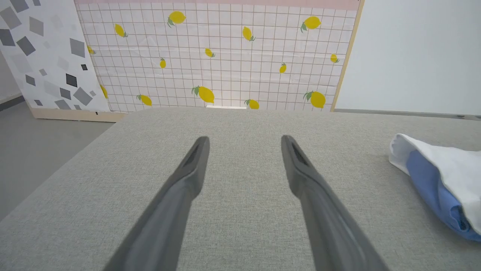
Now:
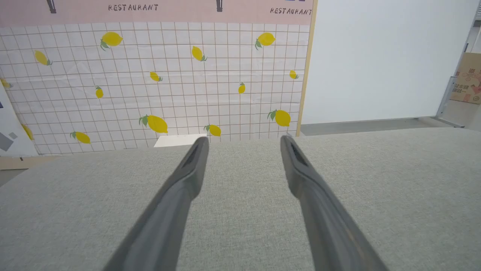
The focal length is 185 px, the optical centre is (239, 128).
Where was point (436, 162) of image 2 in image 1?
[445, 141]
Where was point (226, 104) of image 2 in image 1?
[266, 82]
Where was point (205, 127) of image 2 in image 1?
[245, 101]
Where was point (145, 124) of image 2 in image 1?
[196, 93]
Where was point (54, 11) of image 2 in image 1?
out of view
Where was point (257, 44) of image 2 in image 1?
[302, 27]
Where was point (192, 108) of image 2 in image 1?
[237, 83]
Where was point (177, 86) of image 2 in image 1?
[227, 63]
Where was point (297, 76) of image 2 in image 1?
[337, 60]
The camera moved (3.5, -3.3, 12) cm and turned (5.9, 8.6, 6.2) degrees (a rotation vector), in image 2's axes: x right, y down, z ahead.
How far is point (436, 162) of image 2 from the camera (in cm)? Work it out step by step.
Match in image 1: (445, 141)
Lens distortion: too large to triangulate
Depth by eye ≈ 29.9 cm
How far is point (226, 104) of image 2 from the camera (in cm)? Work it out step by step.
Match in image 1: (266, 82)
Lens distortion: small
Without the rotation = (266, 82) rotated by (-5.9, -8.6, -6.2) degrees = (234, 101)
Disparity in x = 234 − 226 = 8 px, too small to triangulate
Depth by eye ≈ 83.8 cm
